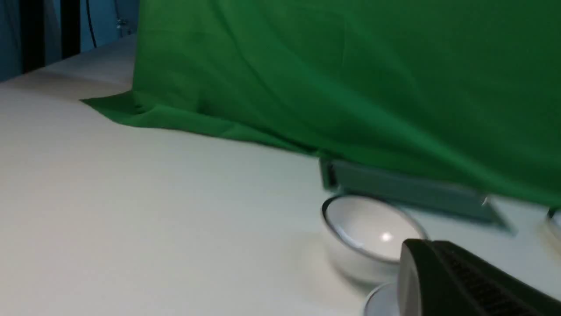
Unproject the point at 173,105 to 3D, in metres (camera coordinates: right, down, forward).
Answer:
(-0.183, -0.097, 0.666)

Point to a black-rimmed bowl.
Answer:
(372, 232)

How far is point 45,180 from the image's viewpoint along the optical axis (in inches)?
19.52

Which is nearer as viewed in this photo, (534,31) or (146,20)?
(534,31)

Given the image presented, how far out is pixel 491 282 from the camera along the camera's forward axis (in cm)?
9.4

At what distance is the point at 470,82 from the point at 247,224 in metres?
0.389

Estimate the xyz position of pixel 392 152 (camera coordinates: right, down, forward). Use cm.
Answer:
(18.3, -1.7, 65.9)

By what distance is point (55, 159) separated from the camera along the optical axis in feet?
1.768

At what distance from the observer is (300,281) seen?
16.37 inches

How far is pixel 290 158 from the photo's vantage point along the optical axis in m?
0.656

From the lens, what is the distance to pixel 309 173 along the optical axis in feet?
2.047

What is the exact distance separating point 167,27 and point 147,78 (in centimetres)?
9.0

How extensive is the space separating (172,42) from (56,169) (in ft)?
0.850

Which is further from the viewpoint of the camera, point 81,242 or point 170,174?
point 170,174

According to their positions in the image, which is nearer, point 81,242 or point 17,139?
point 81,242

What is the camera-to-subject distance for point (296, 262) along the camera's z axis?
1.445 ft

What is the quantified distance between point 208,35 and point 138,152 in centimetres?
21.4

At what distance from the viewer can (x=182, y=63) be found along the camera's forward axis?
0.645 metres
